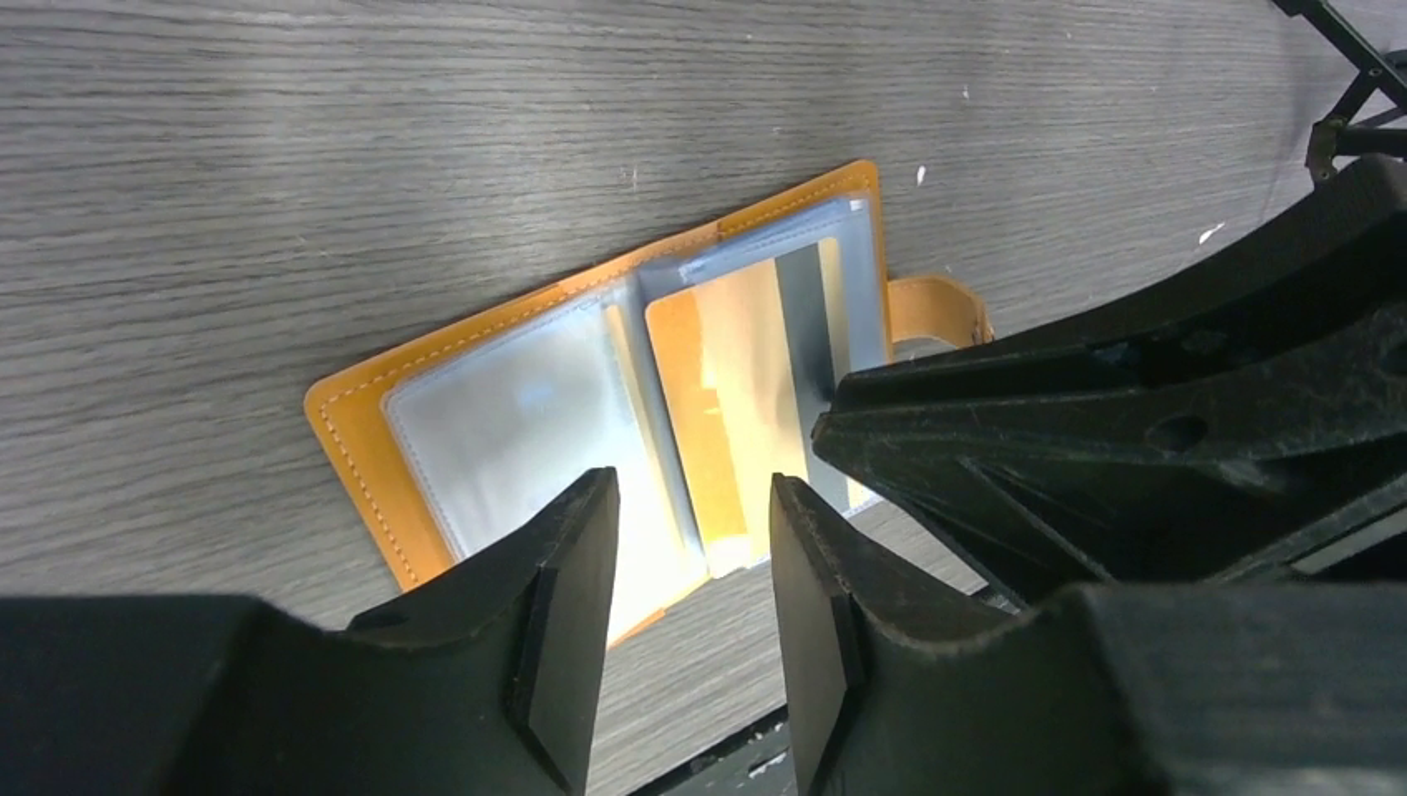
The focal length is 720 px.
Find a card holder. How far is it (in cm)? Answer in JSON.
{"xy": [530, 393], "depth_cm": 15.6}
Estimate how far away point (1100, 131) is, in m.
0.27
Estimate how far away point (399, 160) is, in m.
0.14
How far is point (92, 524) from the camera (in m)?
0.13
